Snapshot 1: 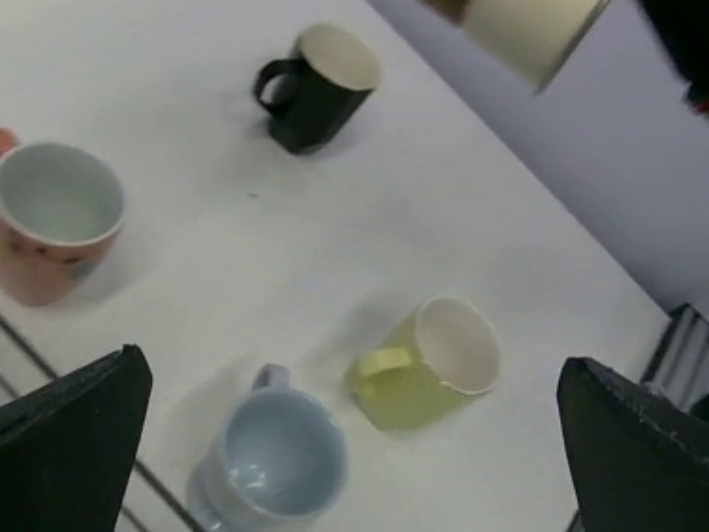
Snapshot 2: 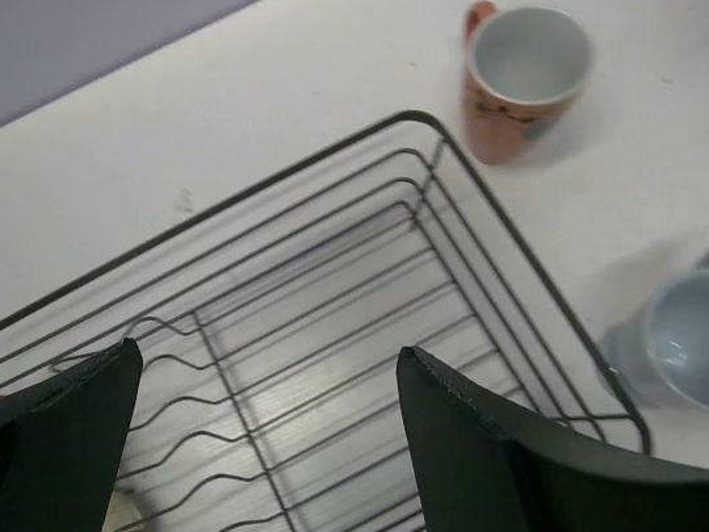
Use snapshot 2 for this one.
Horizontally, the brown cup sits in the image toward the right.
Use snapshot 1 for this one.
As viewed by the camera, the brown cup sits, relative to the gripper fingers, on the left.
